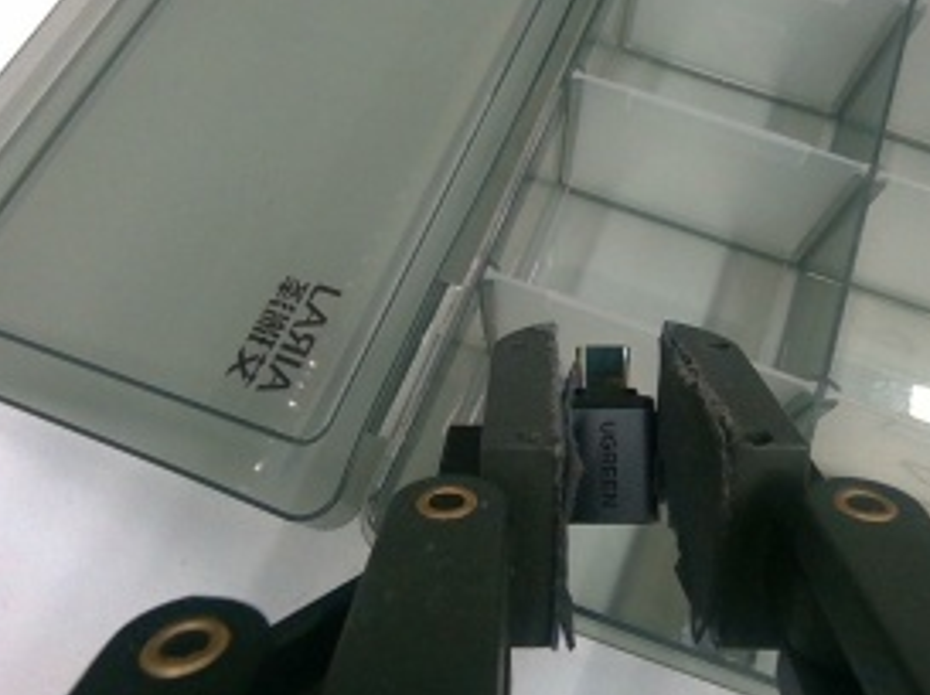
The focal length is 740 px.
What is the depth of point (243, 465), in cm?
14.7
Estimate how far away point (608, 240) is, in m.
0.18
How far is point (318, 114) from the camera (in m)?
0.19
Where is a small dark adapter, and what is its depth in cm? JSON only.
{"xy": [611, 413], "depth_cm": 9.0}
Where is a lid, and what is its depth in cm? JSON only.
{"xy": [161, 274], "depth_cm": 17.5}
